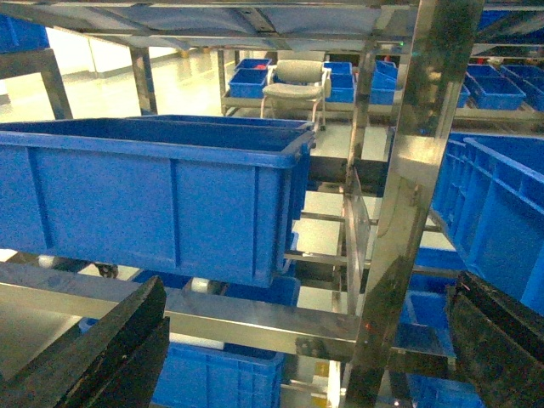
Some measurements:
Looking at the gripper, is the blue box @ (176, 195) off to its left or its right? Left
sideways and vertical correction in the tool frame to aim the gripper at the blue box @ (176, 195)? 13.2 cm left, then 12.1 cm down
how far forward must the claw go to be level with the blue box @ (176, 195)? 29.0 cm
